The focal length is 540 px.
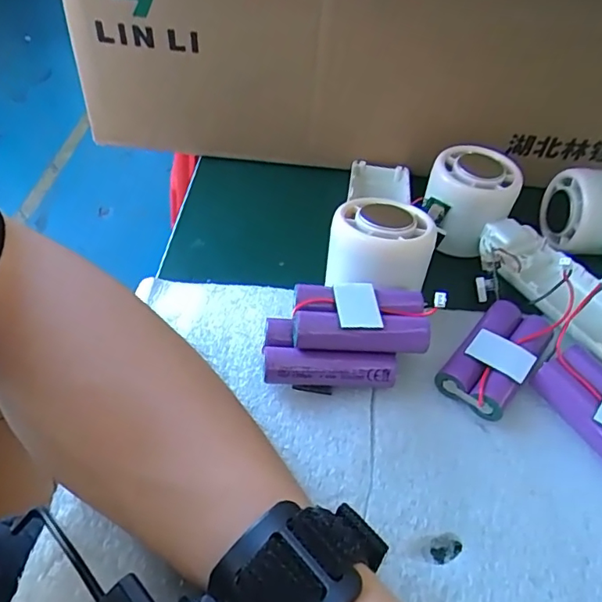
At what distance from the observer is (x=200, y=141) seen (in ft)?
1.328

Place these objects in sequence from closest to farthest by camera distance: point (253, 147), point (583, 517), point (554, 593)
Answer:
point (554, 593) → point (583, 517) → point (253, 147)

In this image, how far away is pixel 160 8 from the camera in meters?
0.413

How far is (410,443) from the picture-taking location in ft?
0.832

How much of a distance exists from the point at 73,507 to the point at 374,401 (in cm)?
14.3

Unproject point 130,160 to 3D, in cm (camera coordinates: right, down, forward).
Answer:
(-54.1, -44.7, 170.9)

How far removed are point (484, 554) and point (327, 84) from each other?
1.019ft

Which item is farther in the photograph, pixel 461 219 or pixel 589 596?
pixel 461 219

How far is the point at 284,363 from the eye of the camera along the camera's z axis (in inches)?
10.26

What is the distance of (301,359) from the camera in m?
0.261

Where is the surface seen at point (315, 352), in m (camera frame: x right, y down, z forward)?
(0.007, 0.025, 0.262)

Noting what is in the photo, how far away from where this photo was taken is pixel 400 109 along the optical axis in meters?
0.408

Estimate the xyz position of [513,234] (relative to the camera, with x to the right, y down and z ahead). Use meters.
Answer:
(0.133, -0.041, 0.336)

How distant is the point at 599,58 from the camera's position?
0.361 m

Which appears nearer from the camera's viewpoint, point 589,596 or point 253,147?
point 589,596

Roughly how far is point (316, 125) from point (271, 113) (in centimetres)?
4.0

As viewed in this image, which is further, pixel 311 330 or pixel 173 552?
pixel 311 330

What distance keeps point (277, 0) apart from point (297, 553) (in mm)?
286

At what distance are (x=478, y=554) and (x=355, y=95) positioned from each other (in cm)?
30.7

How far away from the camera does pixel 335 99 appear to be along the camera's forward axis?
15.91 inches

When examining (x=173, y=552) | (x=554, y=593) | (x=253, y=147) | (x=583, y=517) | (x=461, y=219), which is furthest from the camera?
(x=253, y=147)

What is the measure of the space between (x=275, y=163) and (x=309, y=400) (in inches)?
8.73

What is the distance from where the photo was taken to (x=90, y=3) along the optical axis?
338 mm
